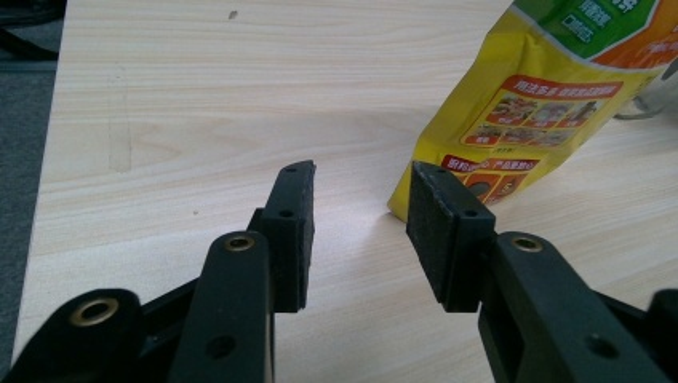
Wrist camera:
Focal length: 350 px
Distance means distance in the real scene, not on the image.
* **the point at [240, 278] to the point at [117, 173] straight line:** 14 centimetres
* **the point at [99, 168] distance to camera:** 17 centimetres
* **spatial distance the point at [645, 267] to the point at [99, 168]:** 30 centimetres
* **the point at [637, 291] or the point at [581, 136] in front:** the point at [581, 136]
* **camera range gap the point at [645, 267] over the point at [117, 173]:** 4 centimetres
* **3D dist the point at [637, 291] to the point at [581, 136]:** 11 centimetres
